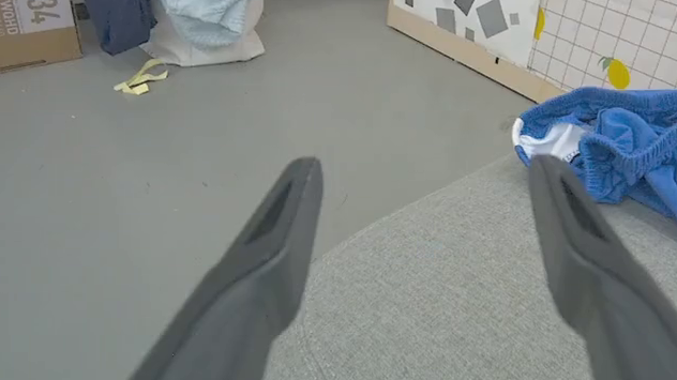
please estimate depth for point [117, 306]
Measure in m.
0.767 m
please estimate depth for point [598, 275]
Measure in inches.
2.9 in
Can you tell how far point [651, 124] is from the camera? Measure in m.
0.352 m
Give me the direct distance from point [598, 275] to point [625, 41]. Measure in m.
1.146 m
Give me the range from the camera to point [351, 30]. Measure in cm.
164.7 cm
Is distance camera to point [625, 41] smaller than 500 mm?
no
